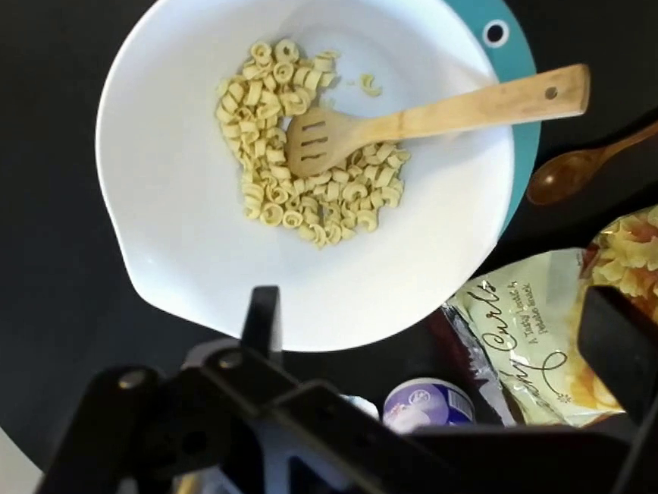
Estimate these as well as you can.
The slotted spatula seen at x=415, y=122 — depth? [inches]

15.0

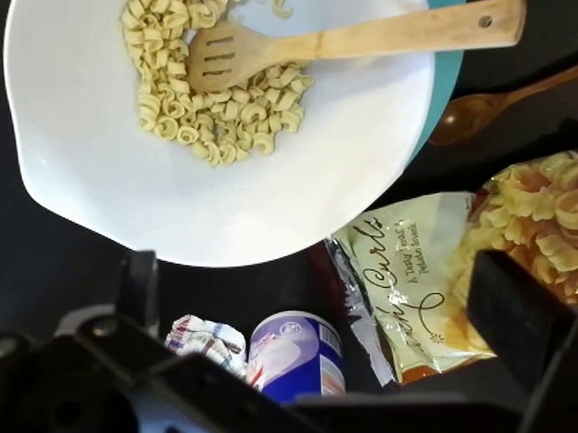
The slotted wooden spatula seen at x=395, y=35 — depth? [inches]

14.4

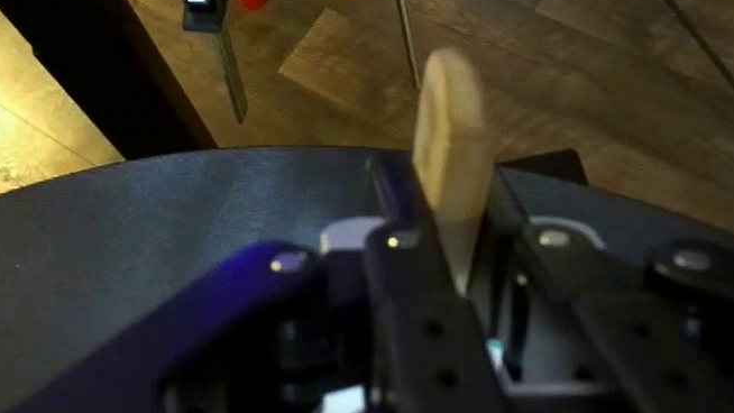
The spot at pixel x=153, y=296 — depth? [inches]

17.4

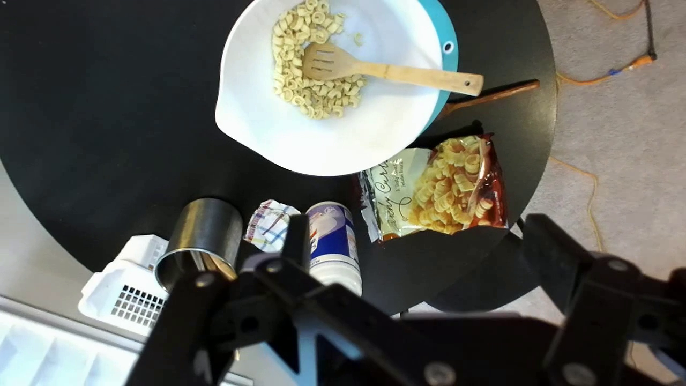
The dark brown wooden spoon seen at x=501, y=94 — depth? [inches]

28.1

